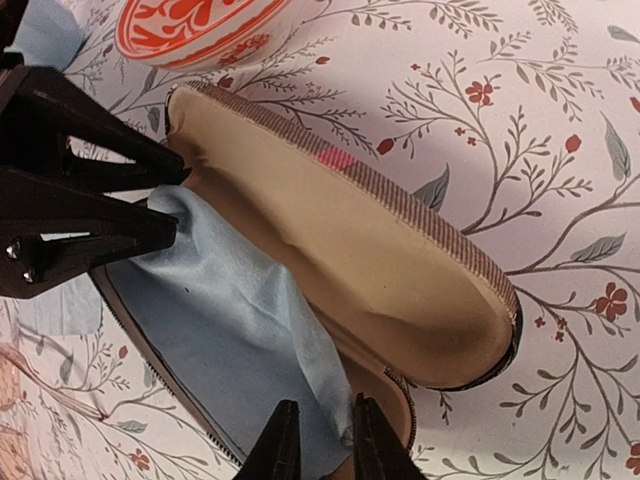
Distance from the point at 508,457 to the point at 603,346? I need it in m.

Estimated: 0.058 m.

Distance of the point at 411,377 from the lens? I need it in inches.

About 4.3 in from the camera.

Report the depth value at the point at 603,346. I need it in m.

0.098 m.

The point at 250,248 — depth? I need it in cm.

Roughly 12.1 cm.

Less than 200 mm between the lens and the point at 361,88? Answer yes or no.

yes

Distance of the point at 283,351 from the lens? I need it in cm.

Looks like 11.4 cm.

